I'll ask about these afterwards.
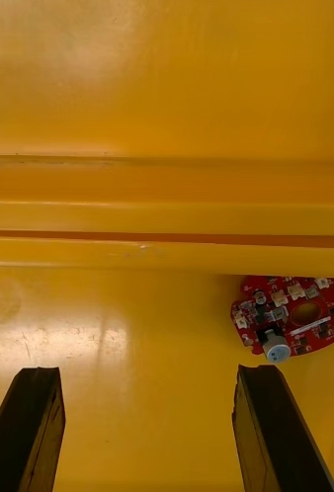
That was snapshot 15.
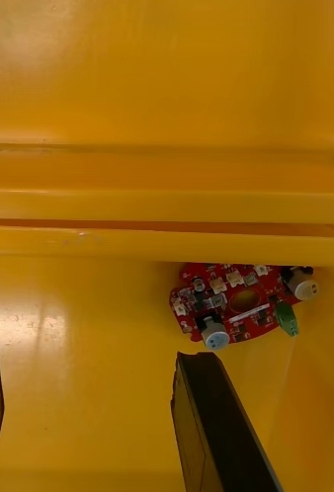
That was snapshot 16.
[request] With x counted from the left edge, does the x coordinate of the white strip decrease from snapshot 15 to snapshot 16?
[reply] yes
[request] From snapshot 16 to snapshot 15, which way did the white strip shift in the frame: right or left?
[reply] right
